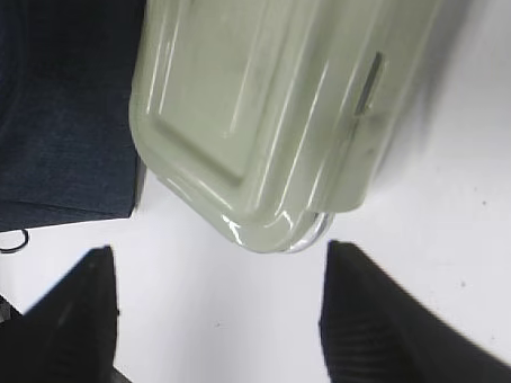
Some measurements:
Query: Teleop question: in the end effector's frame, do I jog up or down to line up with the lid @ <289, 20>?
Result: Up.
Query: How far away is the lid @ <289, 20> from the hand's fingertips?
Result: ~3.3 in.
